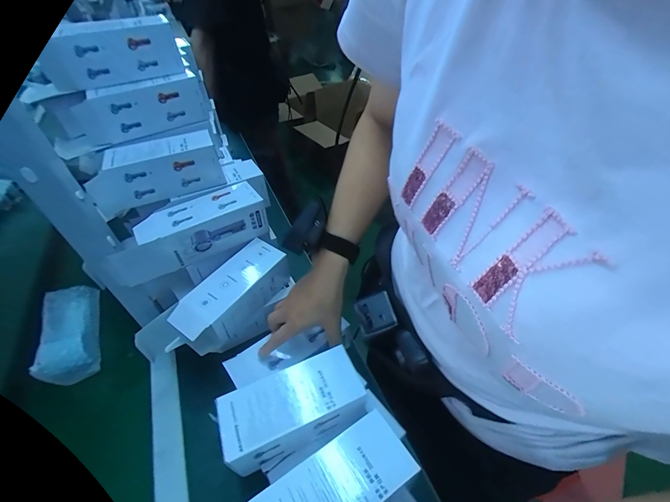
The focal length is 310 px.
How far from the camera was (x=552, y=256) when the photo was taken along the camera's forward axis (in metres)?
0.138

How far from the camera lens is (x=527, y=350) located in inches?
5.82

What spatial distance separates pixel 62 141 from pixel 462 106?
1.934 feet

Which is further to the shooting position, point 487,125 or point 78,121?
point 78,121

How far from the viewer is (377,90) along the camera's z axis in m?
0.370

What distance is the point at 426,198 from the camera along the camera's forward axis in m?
0.191

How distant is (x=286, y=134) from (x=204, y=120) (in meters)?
1.433

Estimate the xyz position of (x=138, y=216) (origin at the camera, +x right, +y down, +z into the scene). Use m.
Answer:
(-0.327, -0.057, 0.521)

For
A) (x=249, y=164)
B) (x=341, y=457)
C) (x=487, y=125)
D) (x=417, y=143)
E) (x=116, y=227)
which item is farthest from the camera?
(x=249, y=164)

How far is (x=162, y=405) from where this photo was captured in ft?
1.598

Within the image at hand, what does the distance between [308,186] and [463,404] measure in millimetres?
1735

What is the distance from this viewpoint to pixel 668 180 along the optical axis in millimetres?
109

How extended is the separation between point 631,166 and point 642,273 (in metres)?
0.040

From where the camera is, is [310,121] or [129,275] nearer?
[129,275]

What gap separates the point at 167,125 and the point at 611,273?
59.9 cm

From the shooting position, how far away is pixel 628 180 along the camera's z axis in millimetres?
117

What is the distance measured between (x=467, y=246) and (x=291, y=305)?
307 millimetres

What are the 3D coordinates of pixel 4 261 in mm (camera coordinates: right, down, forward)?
(-709, 22, 674)

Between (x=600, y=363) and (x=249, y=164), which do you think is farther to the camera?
(x=249, y=164)

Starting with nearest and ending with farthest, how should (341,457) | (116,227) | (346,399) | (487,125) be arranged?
(487,125)
(341,457)
(346,399)
(116,227)

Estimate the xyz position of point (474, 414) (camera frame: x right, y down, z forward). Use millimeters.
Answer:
(151, 177, 339)

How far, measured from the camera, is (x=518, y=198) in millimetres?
155

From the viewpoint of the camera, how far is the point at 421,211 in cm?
19.7
